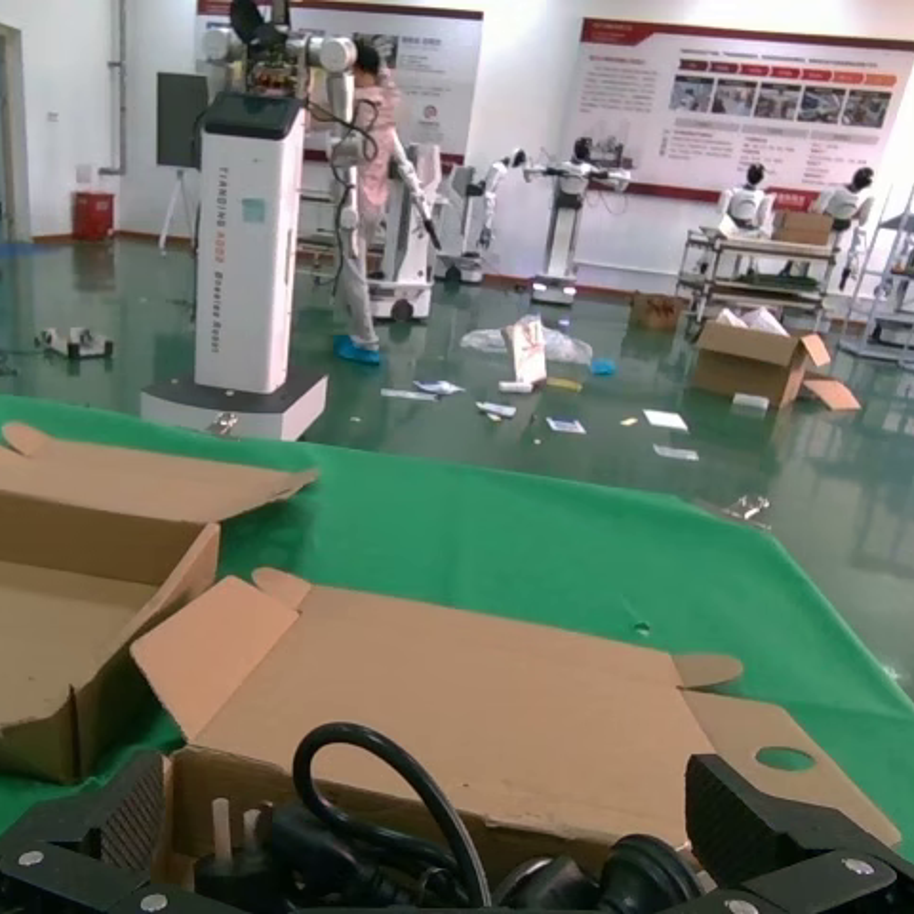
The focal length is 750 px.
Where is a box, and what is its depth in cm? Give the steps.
Location: (595, 722)
Endpoints: (168, 709), (815, 745)
Size in pixels = sqrt((815 - 168)**2 + (745 - 709)**2) = 648 px
Actual size ~ 30.7 cm
Distance = focal length * actual size / size in pixels = 750 * 30.7 / 648 = 35.5 cm
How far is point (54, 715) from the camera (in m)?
0.31
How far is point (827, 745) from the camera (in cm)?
40.6
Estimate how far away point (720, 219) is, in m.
5.84
